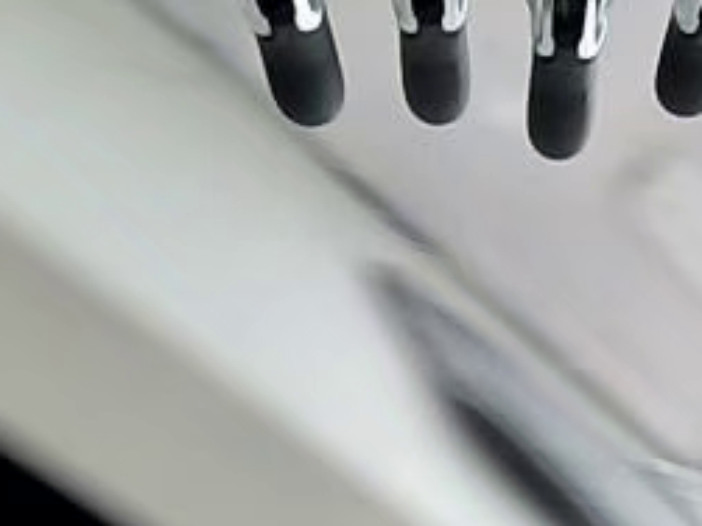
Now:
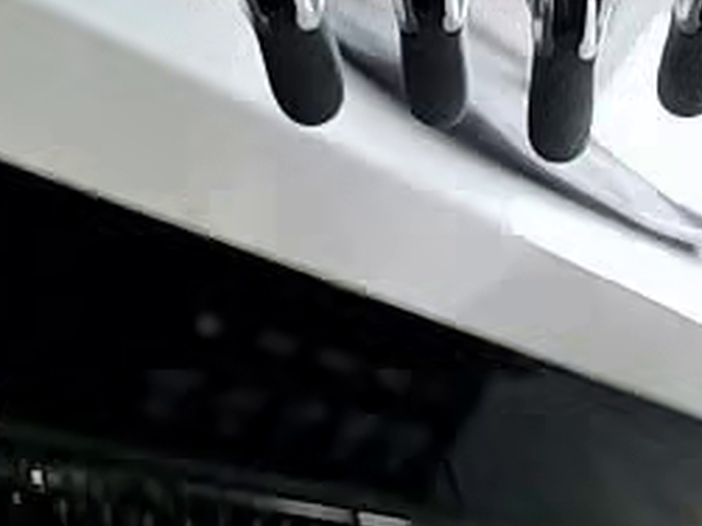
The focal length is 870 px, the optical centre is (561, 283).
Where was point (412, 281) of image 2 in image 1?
[162, 504]
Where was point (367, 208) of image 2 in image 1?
[114, 396]
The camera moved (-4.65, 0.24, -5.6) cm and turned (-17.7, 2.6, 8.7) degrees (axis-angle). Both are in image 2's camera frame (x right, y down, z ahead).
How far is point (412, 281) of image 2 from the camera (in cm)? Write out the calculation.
Match in image 1: (162, 504)
Lens distortion: small
Without the rotation = (162, 504) rotated by (17.7, -2.6, -8.7) degrees = (148, 293)
Disparity in x = 148 - 412 = -264 px
Pixels from centre = 148 - 561 = -413 px
Depth = (focal length * move right - pixels from centre * move ahead) / disparity = (870 * (-4.65) - (-413) * (-5.6)) / (-264) = (-4045.5 - 2312.8) / (-264) = -6358.3 / (-264) = 24.1 cm
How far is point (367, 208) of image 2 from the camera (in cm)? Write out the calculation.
Match in image 1: (114, 396)
Lens distortion: small
Without the rotation = (114, 396) rotated by (17.7, -2.6, -8.7) degrees = (67, 197)
Disparity in x = 67 - 367 = -300 px
Pixels from centre = 67 - 561 = -494 px
Depth = (focal length * move right - pixels from centre * move ahead) / disparity = (870 * (-4.65) - (-494) * (-5.6)) / (-300) = (-4045.5 - 2766.4) / (-300) = -6811.9 / (-300) = 22.7 cm
